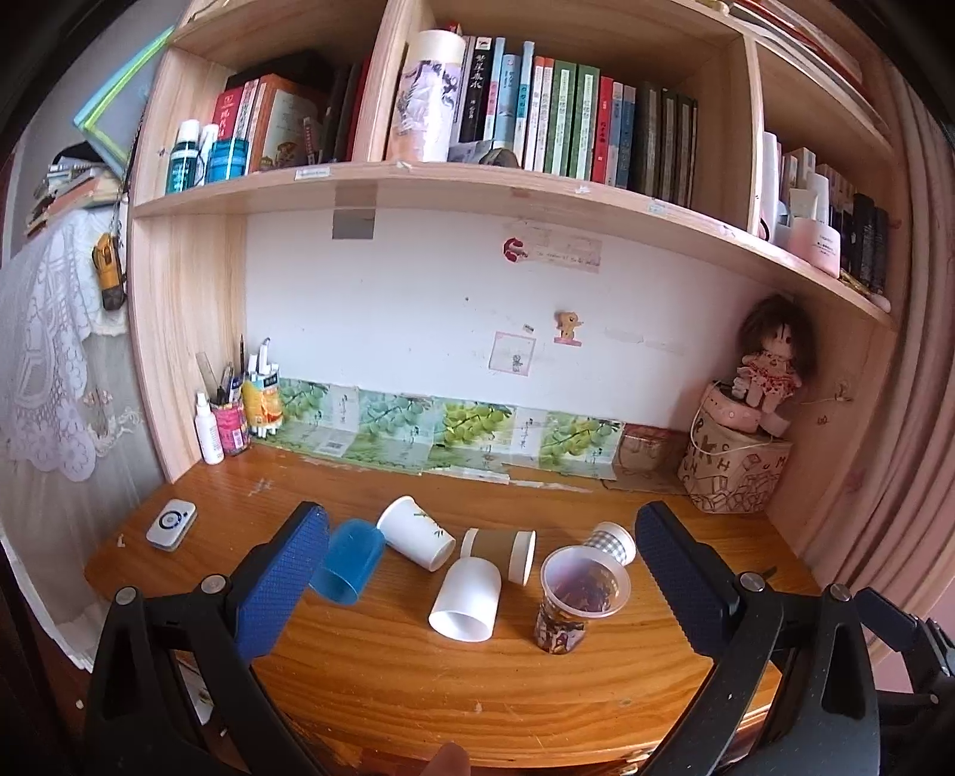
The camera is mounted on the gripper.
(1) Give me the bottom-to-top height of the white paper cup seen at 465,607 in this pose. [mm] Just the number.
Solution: 57
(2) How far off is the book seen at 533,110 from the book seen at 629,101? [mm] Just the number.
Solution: 140
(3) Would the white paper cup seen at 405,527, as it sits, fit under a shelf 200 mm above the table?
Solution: yes
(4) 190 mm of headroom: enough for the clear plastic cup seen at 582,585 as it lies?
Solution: yes
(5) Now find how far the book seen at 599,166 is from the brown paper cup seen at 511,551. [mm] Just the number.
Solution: 489
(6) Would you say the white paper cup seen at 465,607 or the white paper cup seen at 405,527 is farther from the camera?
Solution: white paper cup seen at 405,527
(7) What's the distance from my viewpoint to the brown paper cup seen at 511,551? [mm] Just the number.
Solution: 402
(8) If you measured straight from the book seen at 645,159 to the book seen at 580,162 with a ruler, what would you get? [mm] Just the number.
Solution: 90
